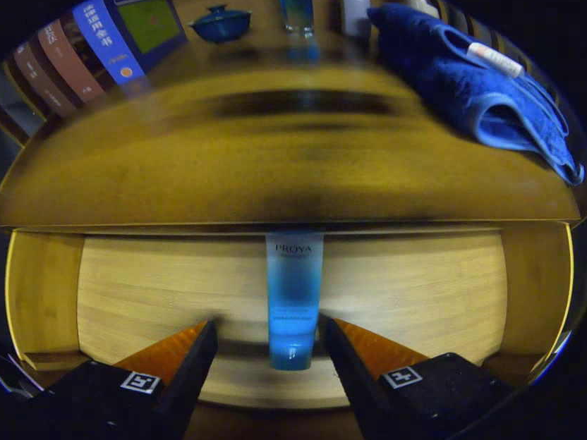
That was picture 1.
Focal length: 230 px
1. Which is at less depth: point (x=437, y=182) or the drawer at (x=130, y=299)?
point (x=437, y=182)
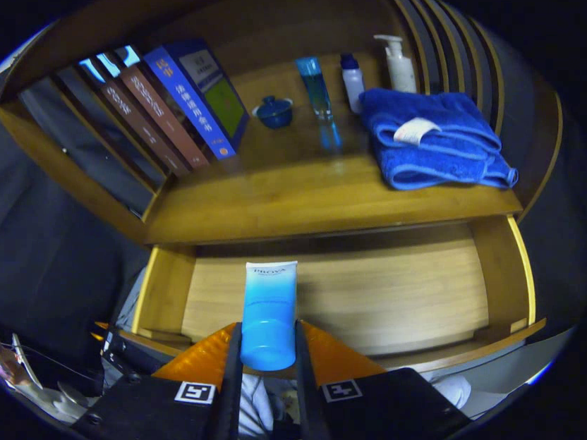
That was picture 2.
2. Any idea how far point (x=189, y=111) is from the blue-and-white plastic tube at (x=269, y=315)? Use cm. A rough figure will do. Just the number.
34
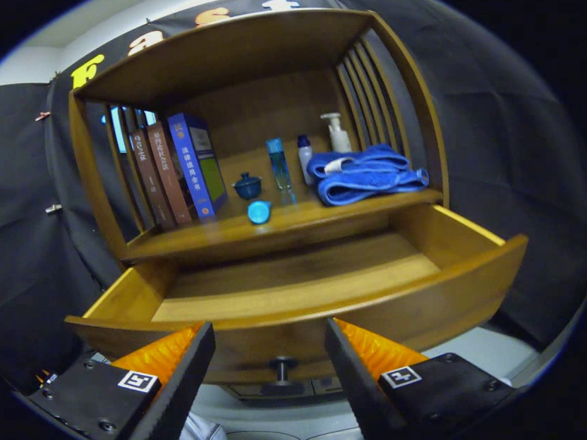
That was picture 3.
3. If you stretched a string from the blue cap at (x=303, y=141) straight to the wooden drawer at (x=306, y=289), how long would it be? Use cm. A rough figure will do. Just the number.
36
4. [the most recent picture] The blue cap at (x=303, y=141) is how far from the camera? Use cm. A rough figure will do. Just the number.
50
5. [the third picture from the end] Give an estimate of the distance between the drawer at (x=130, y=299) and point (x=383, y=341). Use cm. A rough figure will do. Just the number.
23
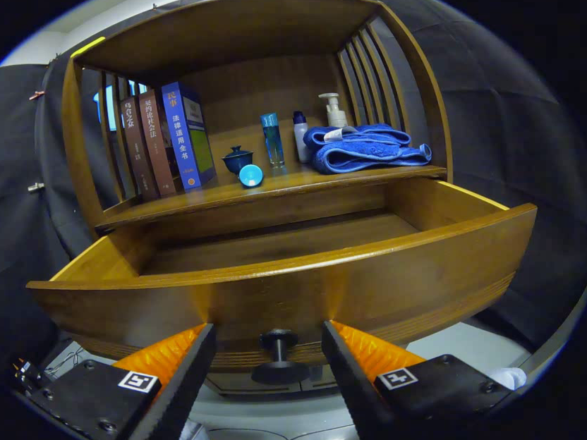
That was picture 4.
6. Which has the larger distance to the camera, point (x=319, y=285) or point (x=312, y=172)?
point (x=312, y=172)
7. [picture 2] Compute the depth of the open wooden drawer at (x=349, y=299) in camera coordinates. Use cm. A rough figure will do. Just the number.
30
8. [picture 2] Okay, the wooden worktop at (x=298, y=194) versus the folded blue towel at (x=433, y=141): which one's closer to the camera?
folded blue towel
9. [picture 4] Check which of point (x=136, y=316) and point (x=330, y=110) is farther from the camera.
point (x=330, y=110)
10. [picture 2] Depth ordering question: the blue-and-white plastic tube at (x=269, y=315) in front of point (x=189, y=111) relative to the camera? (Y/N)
Y
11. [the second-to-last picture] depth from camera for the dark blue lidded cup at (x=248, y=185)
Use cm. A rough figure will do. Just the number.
50
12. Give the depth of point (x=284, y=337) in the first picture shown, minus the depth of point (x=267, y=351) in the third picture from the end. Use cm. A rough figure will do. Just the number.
2
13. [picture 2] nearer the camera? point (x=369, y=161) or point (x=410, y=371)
point (x=410, y=371)
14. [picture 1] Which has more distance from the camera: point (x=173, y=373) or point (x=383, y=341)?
point (x=383, y=341)
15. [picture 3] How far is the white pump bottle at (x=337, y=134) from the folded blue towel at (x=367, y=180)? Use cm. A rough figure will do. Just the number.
23
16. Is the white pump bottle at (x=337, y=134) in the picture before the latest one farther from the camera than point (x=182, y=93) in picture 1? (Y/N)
Y
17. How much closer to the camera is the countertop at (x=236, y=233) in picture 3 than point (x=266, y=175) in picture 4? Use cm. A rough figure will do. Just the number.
9
